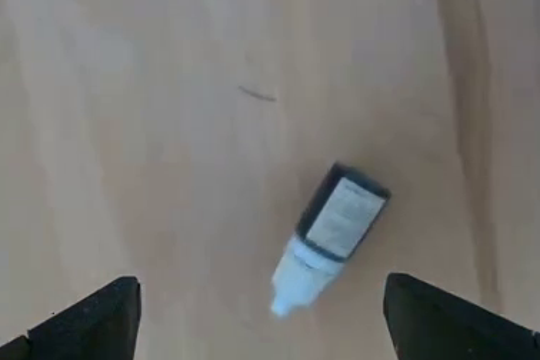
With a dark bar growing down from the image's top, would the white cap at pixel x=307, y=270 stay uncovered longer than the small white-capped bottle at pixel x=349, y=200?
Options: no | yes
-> yes
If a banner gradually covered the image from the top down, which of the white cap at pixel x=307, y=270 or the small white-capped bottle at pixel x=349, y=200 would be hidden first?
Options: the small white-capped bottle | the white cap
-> the small white-capped bottle
